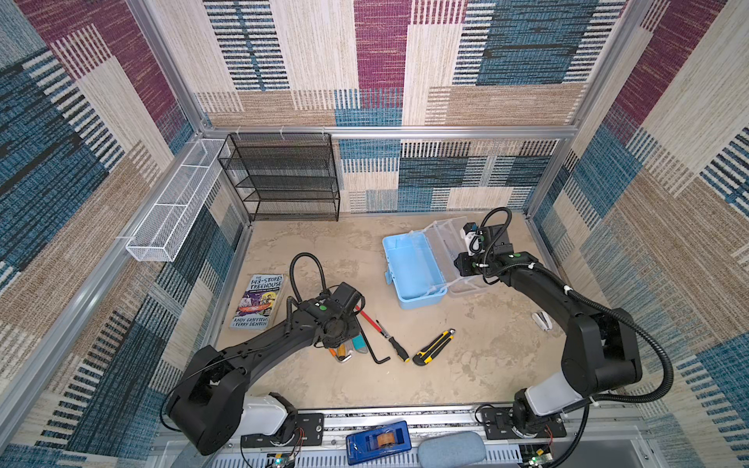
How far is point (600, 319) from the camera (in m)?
0.483
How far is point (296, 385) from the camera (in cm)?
82.0
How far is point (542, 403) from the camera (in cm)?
61.7
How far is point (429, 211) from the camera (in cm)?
128.1
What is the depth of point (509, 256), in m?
0.665
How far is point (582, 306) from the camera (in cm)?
49.5
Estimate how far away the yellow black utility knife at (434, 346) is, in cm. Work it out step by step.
Actual span ≈ 16.4 cm
Edge pixels: (415, 364), (452, 327)
Span in the image = √((452 − 415)² + (364 − 327)²) = 52 px
Focal length ≈ 300 px
Distance = focal length × actual span ÷ span in the image = 300 × 16.4 ÷ 52 = 94.6 cm
